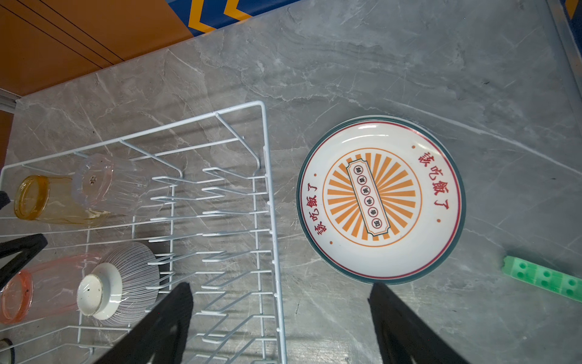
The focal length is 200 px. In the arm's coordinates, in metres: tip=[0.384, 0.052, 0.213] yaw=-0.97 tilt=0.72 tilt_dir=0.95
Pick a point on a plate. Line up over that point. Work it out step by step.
Plate: at (380, 191)
Where the gripper would land: (319, 248)
Gap right in the picture ~ 0.075 m
Gap up in the picture ~ 0.063 m
Picture right, in the arm's axes = (cos(yaw), sin(yaw)) = (cos(-0.97), sin(-0.97)) = (0.565, -0.825)
Picture up, in the arm's axes = (-sin(yaw), cos(yaw)) = (0.825, 0.565)
Move = gap right * picture right + gap up * picture up = 0.075 * (0.565, -0.825) + 0.063 * (0.825, 0.565) = (0.094, -0.026) m
Goal = tip + move = (0.384, 0.052) + (0.094, -0.026) = (0.478, 0.026) m
Distance to move = sqrt(0.094**2 + (-0.026)**2) = 0.098 m
Already lined up (within 0.02 m)? 0.098 >= 0.02, so no
